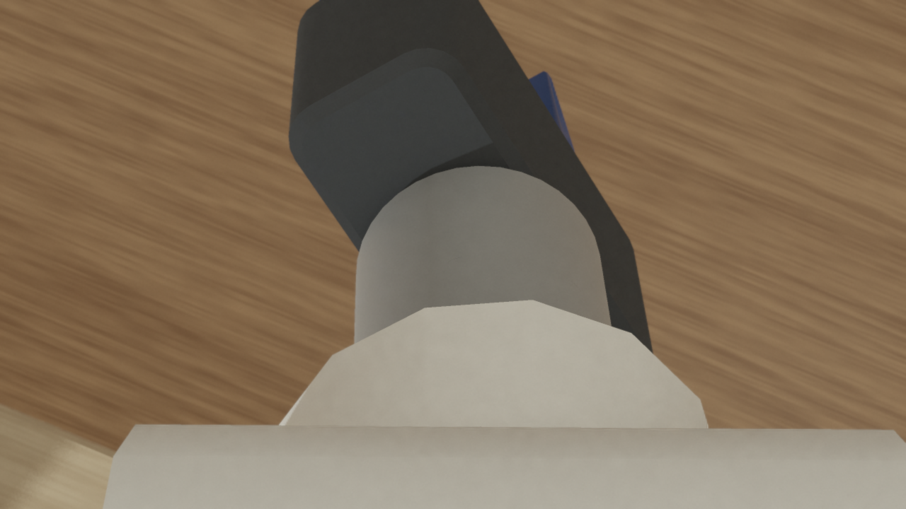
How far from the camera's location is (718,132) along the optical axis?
155.0cm

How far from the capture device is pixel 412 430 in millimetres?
337

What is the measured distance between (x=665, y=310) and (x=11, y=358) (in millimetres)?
415

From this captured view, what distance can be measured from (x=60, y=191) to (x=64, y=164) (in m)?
0.018

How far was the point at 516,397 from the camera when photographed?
0.354 meters

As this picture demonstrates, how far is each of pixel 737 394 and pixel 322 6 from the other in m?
1.068

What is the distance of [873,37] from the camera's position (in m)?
1.557

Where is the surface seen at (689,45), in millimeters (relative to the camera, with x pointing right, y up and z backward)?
(152, 134, -1557)

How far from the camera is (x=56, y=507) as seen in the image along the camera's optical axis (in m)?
0.856

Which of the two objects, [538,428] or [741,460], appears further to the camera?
[538,428]

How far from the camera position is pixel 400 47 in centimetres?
45.2

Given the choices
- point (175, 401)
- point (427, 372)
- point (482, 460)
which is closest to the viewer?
point (482, 460)

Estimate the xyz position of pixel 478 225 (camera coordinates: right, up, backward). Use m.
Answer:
(0.005, 0.005, -0.432)

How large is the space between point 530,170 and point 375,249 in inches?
1.40

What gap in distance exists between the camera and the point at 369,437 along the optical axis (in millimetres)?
333

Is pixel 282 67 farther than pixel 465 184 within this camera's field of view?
Yes

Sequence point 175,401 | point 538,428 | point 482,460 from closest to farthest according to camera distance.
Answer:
point 482,460, point 538,428, point 175,401

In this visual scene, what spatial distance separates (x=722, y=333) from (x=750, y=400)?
0.151 feet

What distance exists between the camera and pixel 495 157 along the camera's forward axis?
456mm

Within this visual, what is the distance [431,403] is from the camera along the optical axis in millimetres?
355

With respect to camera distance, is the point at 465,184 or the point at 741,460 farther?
the point at 465,184

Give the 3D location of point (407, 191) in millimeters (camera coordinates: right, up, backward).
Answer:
(-9, 12, -454)

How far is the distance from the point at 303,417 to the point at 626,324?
11.3 cm
